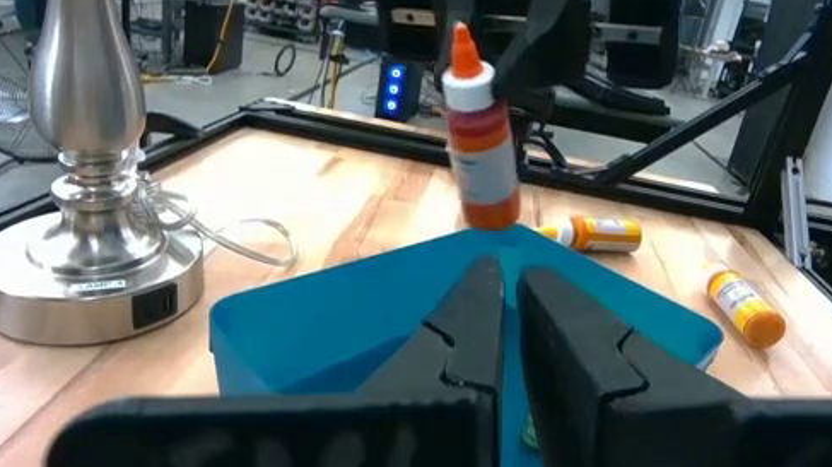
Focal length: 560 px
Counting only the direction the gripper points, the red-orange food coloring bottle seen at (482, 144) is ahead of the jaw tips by 15 centimetres.
